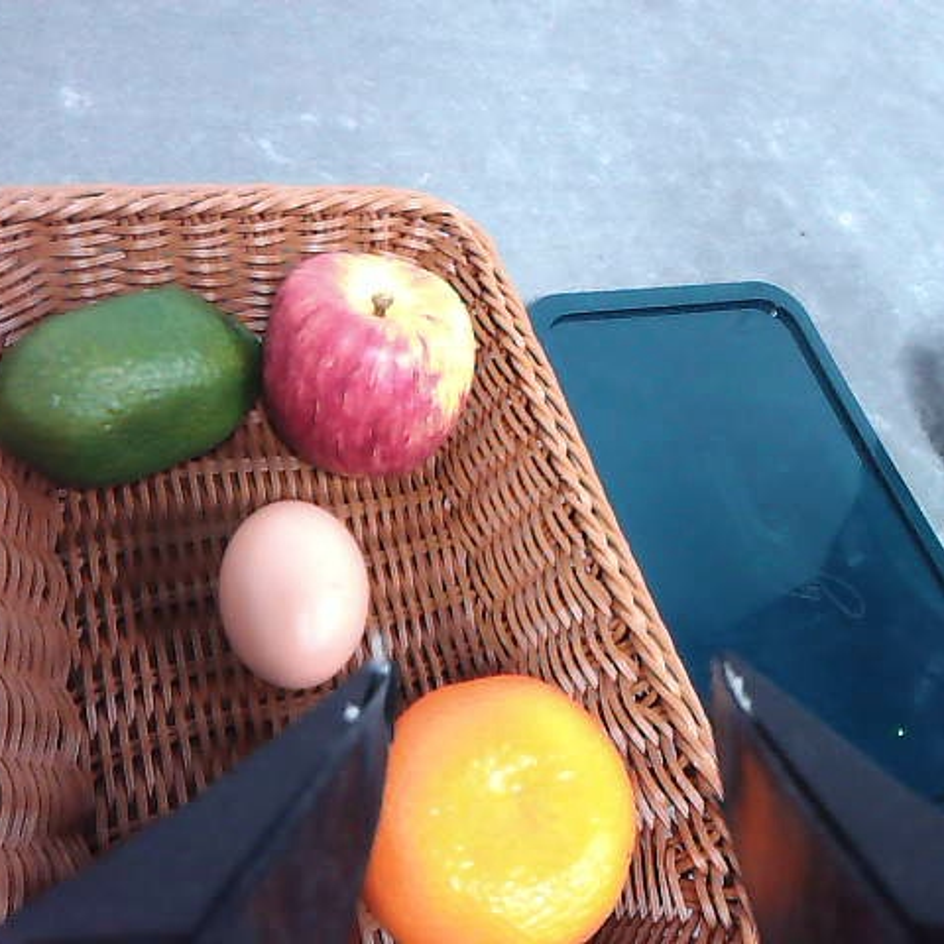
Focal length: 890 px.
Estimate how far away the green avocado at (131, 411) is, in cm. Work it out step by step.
Real size ≈ 5.5 cm
Edge pixels: (97, 303), (151, 473)
Size in the image = sqrt((151 - 97)^2 + (473 - 303)^2) = 178 px
Depth = focal length * real size / size in the image = 890 * 5.5 / 178 = 27.5 cm
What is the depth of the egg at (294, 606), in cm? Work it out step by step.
Real size ≈ 5.6 cm
Edge pixels: (294, 502), (294, 687)
Size in the image = 687 - 502 = 185 px
Depth = focal length * real size / size in the image = 890 * 5.6 / 185 = 26.9 cm
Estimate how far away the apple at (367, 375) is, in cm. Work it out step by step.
Real size ≈ 7.6 cm
Edge pixels: (361, 475), (376, 254)
Size in the image = sqrt((376 - 361)^2 + (475 - 254)^2) = 222 px
Depth = focal length * real size / size in the image = 890 * 7.6 / 222 = 30.5 cm
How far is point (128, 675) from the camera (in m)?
0.27
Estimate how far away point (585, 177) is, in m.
0.49
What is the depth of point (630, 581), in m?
0.29
